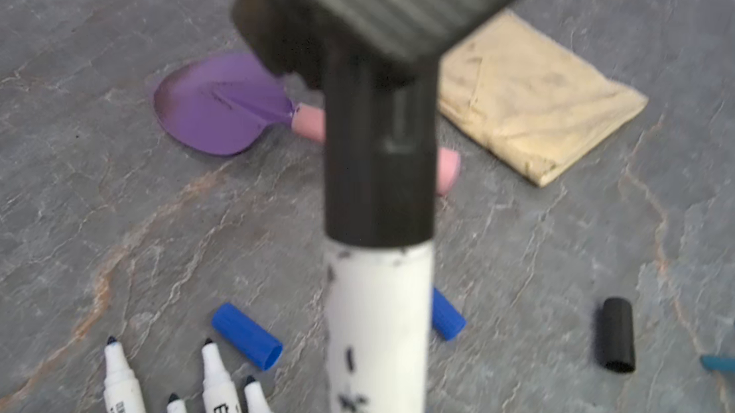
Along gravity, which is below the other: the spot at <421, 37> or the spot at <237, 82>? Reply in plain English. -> The spot at <237, 82> is lower.
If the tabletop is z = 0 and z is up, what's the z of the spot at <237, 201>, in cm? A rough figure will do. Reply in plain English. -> Its height is 0 cm.
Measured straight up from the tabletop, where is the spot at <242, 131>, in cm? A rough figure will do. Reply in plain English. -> Its height is 2 cm.
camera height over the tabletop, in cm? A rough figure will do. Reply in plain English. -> The camera is at 21 cm.
